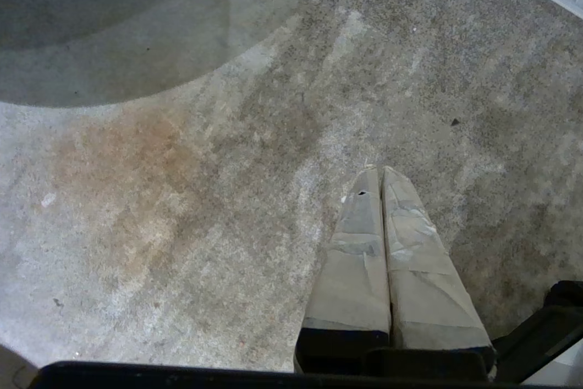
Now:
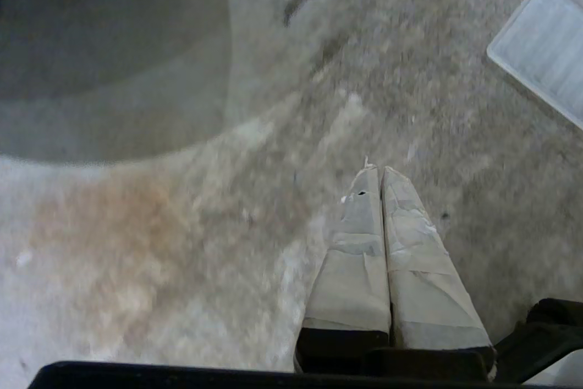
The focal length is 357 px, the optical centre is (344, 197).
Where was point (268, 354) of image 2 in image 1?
[291, 273]
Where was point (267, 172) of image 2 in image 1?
[275, 95]
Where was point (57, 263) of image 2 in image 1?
[79, 202]
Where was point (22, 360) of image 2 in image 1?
[55, 298]
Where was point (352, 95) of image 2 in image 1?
[352, 12]
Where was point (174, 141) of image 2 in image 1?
[181, 74]
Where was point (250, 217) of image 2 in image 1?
[262, 140]
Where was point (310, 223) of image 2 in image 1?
[321, 141]
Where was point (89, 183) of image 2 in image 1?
[103, 122]
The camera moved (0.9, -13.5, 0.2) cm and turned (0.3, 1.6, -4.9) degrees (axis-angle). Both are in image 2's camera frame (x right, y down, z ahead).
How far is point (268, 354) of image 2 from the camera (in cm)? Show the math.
Match in image 1: (291, 273)
Lens distortion: small
Corrected for the turn = (291, 273) rotated by (-0.3, -1.6, 4.9) degrees = (274, 270)
Parallax in y = 270 − 354 = -84 px
Pixels from centre = 270 − 197 = 73 px
Depth = (focal length × move down − pixels from centre × move ahead) / parallax = (357 × (-13.5) − 73 × 0.2) / (-84) = (-4819.5 − 14.6) / (-84) = -4834.1 / (-84) = 57.5 cm
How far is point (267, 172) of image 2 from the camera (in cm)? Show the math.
Match in image 1: (275, 95)
Lens distortion: small
Corrected for the turn = (275, 95) rotated by (-0.3, -1.6, 4.9) degrees = (274, 90)
Parallax in y = 90 − 172 = -82 px
Pixels from centre = 90 − 197 = -107 px
Depth = (focal length × move down − pixels from centre × move ahead) / parallax = (357 × (-13.5) − (-107) × 0.2) / (-82) = (-4819.5 − (-21.4)) / (-82) = -4798.1 / (-82) = 58.5 cm
